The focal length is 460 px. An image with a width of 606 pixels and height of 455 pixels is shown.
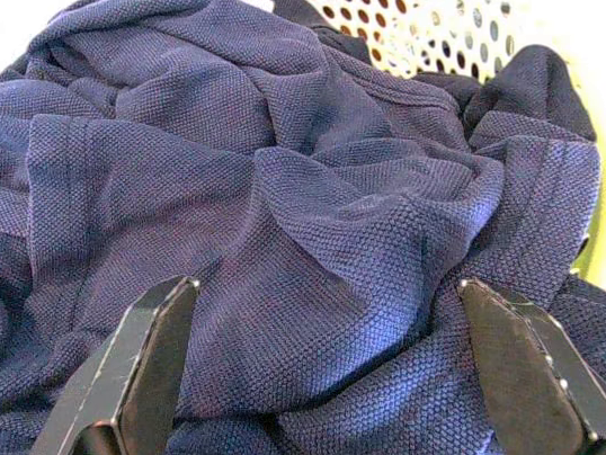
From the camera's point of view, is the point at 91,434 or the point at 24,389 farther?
the point at 24,389

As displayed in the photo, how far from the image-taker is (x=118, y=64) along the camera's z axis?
6.72 inches

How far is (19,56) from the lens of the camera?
0.623ft

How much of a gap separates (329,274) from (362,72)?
4.71 inches

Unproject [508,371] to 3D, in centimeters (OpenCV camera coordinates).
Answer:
(3.9, 2.7, 8.7)

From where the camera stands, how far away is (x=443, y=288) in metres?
0.11

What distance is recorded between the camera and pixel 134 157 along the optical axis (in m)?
0.15

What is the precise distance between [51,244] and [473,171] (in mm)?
128

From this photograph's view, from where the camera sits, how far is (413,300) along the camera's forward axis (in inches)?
4.07

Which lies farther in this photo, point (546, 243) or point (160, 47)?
point (160, 47)

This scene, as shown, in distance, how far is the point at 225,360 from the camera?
11.2cm

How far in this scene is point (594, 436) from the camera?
65mm

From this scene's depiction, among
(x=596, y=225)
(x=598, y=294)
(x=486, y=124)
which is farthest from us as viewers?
(x=486, y=124)

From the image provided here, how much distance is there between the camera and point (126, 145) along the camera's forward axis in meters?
0.15

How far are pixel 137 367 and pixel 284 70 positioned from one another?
0.13 metres

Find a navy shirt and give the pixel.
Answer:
(278, 187)

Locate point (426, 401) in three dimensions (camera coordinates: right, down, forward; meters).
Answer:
(0.027, 0.038, 0.099)

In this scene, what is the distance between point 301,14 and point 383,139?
118 millimetres
